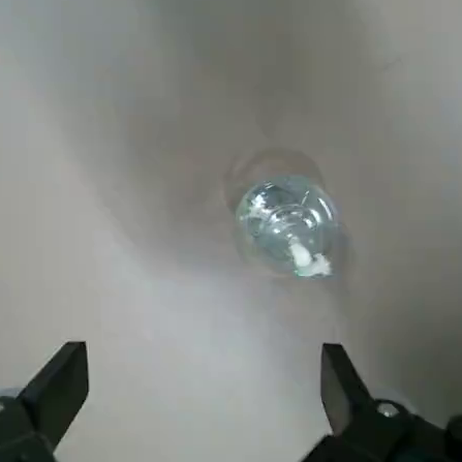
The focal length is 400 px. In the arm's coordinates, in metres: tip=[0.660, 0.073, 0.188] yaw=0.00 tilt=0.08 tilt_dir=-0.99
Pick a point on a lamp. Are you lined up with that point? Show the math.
Lamp: at (289, 224)
Spot straight below the gripper: (212, 237)
Offset right in the picture ≈ 0.066 m
Offset up in the picture ≈ 0.010 m
Picture right, in the arm's axes = (cos(yaw), sin(yaw)) = (cos(0.00), sin(0.00)) = (1.000, 0.000)
Picture up, in the arm's axes = (-sin(yaw), cos(yaw)) = (0.000, 1.000)
Move = offset right × picture right + offset up × picture up = 0.066 × (1.000, 0.000) + 0.010 × (0.000, 1.000) = (0.066, 0.010) m
Goal = tip + move = (0.660, 0.073) + (0.066, 0.010) = (0.726, 0.083) m
Distance to move = √(0.066² + 0.010²) = 0.067 m
Lined up (within 0.02 m)? 0.067 ≥ 0.02, so no
